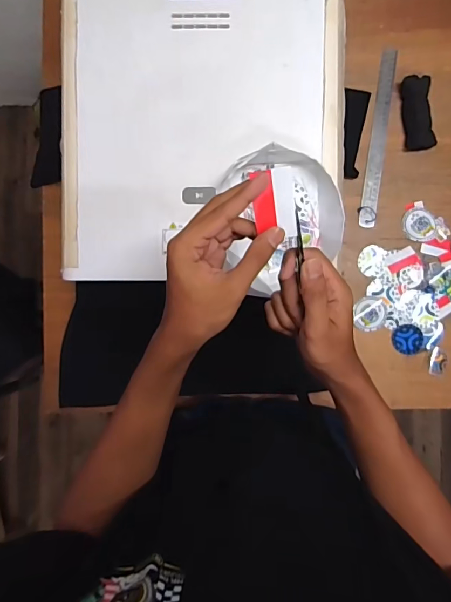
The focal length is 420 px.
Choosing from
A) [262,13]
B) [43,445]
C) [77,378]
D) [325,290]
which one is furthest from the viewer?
[43,445]

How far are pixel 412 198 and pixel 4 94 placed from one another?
175.4 centimetres

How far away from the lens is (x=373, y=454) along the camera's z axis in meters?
0.408

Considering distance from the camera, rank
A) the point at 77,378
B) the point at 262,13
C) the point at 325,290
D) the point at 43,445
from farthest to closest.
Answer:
1. the point at 43,445
2. the point at 77,378
3. the point at 262,13
4. the point at 325,290

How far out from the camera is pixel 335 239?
559mm

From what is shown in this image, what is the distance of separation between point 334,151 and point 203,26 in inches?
10.17

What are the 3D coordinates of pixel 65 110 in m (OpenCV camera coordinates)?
(-0.233, -0.277, 0.599)

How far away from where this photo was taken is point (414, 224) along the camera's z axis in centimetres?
73.8

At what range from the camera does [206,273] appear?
0.349 m

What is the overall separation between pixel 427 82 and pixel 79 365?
78.5cm

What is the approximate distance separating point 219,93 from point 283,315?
1.165ft

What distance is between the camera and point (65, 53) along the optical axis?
1.942ft

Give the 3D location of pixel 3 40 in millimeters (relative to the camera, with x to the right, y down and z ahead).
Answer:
(-899, -1057, 1661)

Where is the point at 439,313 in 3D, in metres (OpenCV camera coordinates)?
(0.384, 0.022, 0.740)

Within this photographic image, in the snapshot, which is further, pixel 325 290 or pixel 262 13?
pixel 262 13

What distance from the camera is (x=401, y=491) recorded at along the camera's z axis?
40.1 cm

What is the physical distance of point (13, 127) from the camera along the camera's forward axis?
156.7 cm

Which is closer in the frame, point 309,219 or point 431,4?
point 309,219

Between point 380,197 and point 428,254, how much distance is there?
13.2cm

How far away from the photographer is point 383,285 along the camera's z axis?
2.447 ft

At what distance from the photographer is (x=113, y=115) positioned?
589mm

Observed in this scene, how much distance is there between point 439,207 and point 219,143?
429mm
